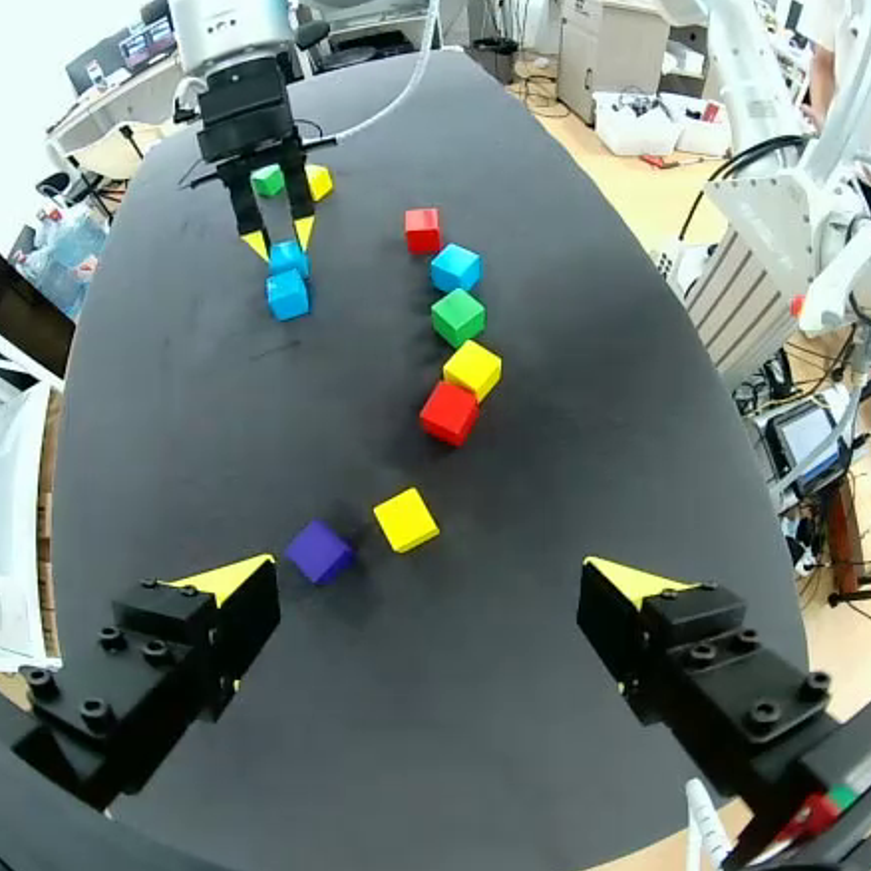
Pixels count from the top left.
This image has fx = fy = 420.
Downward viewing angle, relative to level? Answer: approx. 70°
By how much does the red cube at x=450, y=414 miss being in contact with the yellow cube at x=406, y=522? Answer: approx. 40 millimeters
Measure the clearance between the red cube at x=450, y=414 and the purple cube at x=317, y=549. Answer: approx. 93 millimeters
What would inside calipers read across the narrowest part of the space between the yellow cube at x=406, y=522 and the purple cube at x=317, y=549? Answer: approx. 24 millimeters
